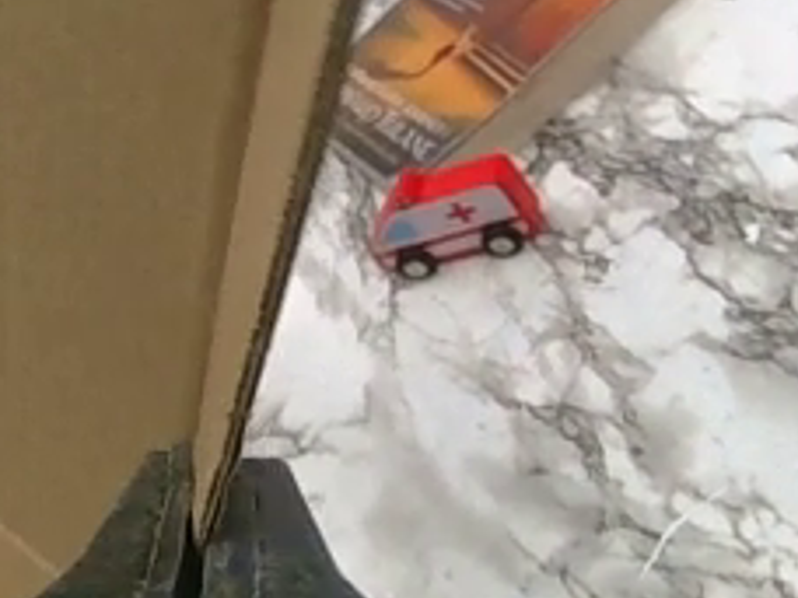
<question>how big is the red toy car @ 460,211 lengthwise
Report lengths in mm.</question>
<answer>Approximately 66 mm.</answer>
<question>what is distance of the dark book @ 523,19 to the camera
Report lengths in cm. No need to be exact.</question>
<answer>Somewhere near 59 cm.</answer>
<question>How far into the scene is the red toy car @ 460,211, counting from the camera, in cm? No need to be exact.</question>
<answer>About 53 cm.</answer>
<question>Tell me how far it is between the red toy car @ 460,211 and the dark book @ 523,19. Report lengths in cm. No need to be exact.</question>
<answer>I get 11 cm.</answer>
